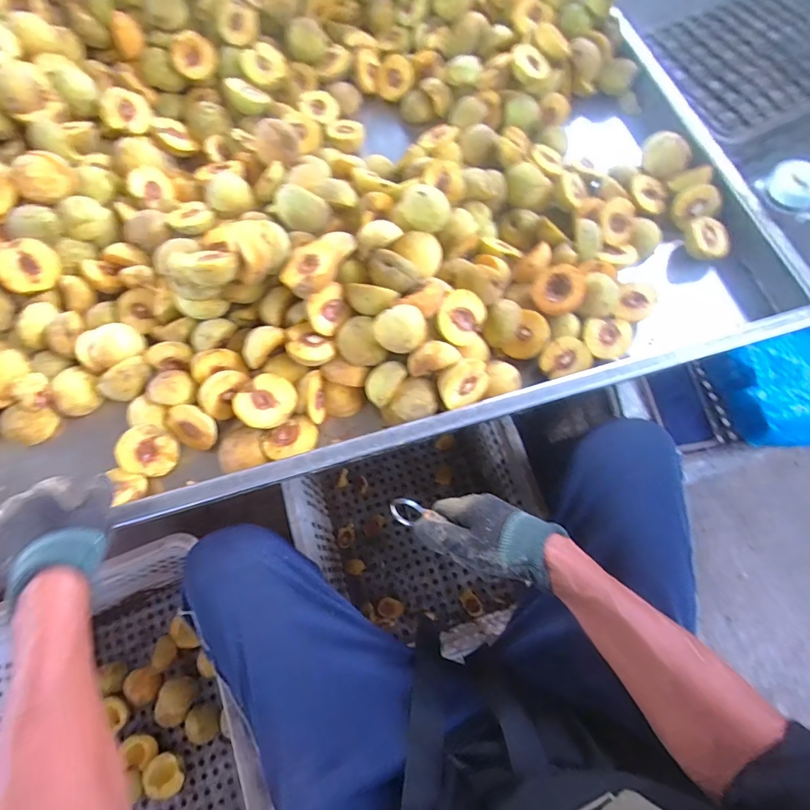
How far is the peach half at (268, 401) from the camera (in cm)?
52.0
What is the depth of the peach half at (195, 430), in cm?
54.3
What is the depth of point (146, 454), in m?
0.519
